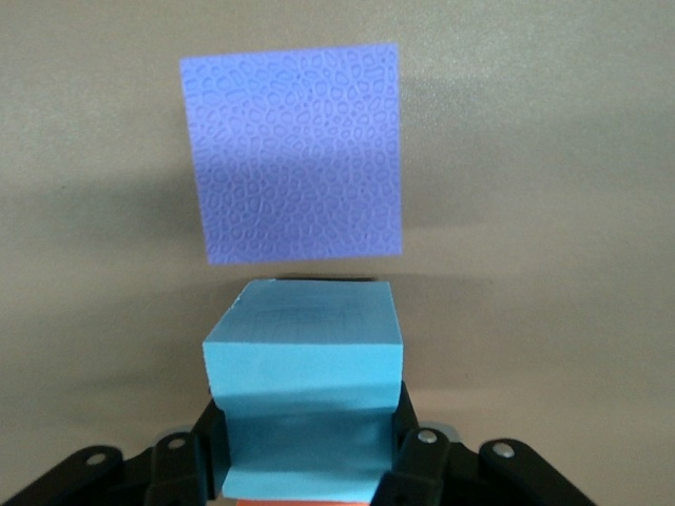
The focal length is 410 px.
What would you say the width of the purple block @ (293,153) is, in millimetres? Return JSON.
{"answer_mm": 85}
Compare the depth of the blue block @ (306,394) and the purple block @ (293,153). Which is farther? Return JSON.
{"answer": "purple block"}
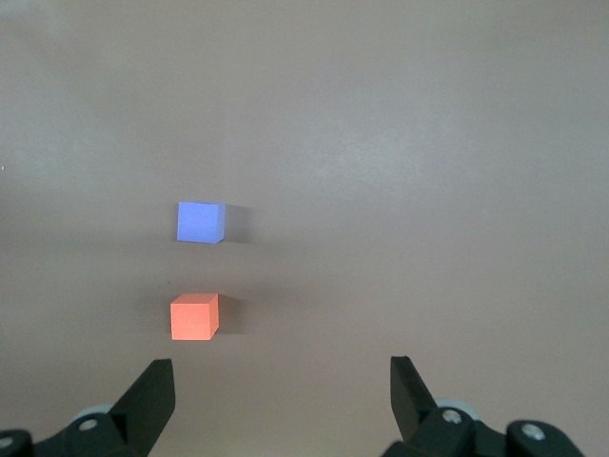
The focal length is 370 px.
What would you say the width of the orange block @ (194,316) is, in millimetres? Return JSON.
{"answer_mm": 79}
